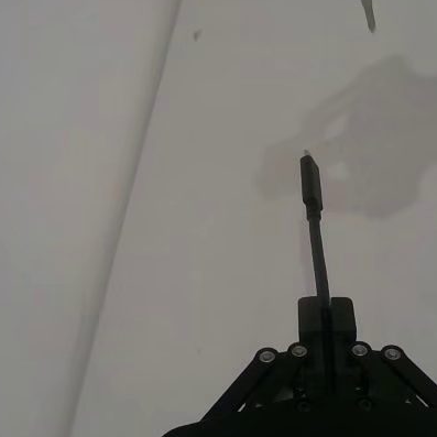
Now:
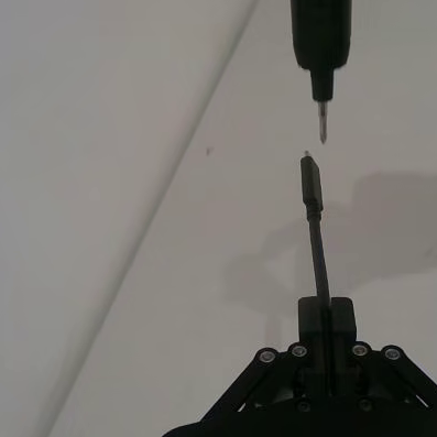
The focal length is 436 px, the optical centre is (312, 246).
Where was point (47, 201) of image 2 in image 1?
[12, 135]
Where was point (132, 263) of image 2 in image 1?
[133, 189]
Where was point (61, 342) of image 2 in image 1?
[74, 287]
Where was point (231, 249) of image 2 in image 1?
[235, 161]
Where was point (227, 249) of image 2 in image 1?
[230, 162]
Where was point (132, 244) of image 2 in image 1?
[130, 167]
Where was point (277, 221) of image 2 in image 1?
[285, 119]
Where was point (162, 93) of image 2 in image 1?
out of view
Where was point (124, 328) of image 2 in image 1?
[135, 266]
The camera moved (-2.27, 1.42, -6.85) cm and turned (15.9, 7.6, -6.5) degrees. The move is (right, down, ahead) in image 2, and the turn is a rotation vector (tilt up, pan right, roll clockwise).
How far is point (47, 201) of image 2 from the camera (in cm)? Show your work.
In image 1: (12, 135)
Lens distortion: small
With the camera's turn undone = (12, 135) rotated by (-15.9, -7.6, 6.5) degrees = (-57, 215)
Shift in x = -57 − 47 = -104 px
Pixels from centre = -57 − 312 = -369 px
Depth = (focal length × move right − pixels from centre × move ahead) ÷ shift = (436 × (-2.27) − (-369) × (-6.85)) ÷ (-104) = (-989.72 − 2527.65) ÷ (-104) = -3517.37 ÷ (-104) = 33.8 cm
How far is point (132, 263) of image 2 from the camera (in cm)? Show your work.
In image 1: (133, 189)
Lens distortion: small
With the camera's turn undone = (133, 189) rotated by (-15.9, -7.6, 6.5) degrees = (63, 286)
Shift in x = 63 − 132 = -69 px
Pixels from centre = 63 − 312 = -249 px
Depth = (focal length × move right − pixels from centre × move ahead) ÷ shift = (436 × (-2.27) − (-249) × (-6.85)) ÷ (-69) = (-989.72 − 1705.65) ÷ (-69) = -2695.37 ÷ (-69) = 39.1 cm
